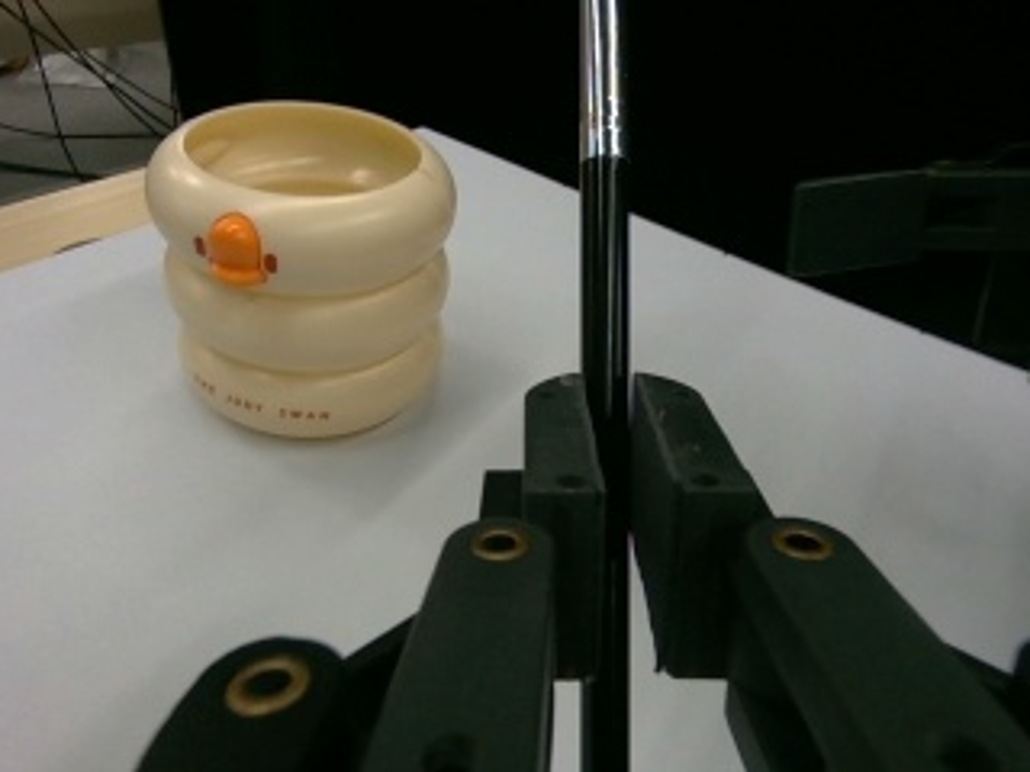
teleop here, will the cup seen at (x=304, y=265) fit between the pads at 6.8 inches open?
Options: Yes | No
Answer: Yes
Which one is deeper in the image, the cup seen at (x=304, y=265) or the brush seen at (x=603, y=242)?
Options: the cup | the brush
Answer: the cup
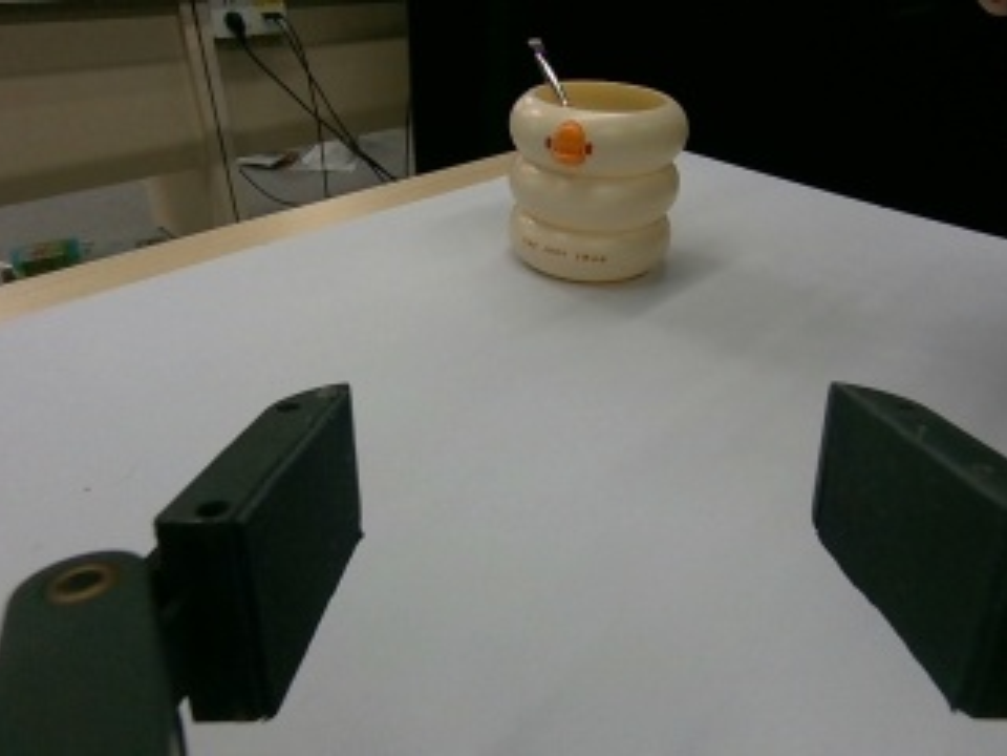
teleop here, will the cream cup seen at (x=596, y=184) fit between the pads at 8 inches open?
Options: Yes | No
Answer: Yes
